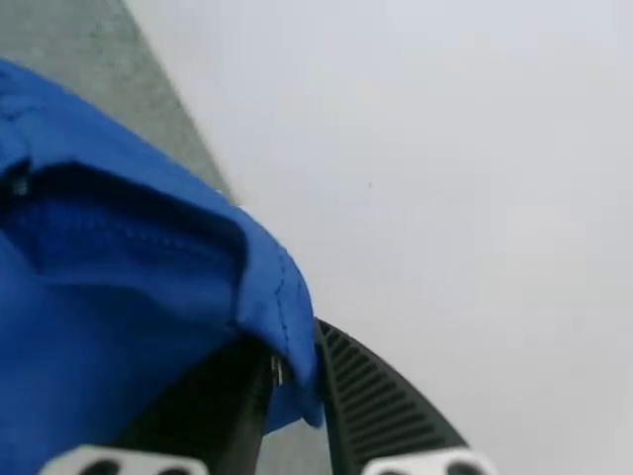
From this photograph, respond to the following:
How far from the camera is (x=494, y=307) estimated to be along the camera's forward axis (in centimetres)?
39.9

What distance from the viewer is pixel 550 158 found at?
1.108 feet

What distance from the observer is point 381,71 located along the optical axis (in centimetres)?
34.2

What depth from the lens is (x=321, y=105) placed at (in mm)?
363

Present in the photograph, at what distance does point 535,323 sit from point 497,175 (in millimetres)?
141

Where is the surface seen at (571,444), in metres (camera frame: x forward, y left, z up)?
(0.437, -0.240, -0.202)

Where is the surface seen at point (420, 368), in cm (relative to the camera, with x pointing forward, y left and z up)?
(44.7, -9.5, -13.1)

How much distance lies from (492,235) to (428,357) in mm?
142

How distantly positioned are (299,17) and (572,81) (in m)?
0.203

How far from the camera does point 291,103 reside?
368 millimetres

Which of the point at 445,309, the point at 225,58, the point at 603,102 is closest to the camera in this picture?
the point at 603,102

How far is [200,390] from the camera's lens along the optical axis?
0.319 feet

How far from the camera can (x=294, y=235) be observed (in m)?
0.423

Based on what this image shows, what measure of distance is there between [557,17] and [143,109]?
307mm

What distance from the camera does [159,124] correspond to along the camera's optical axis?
1.194 ft

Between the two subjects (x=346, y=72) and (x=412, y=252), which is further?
(x=412, y=252)

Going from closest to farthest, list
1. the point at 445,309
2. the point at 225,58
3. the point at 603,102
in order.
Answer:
1. the point at 603,102
2. the point at 225,58
3. the point at 445,309

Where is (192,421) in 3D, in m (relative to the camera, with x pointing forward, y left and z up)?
(0.087, 0.026, -0.035)

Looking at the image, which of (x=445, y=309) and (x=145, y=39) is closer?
(x=145, y=39)

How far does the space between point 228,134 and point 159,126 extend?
0.189ft

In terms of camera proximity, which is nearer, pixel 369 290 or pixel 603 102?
pixel 603 102

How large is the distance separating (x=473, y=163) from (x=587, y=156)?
0.080m

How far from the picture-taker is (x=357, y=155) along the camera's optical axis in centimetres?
37.4
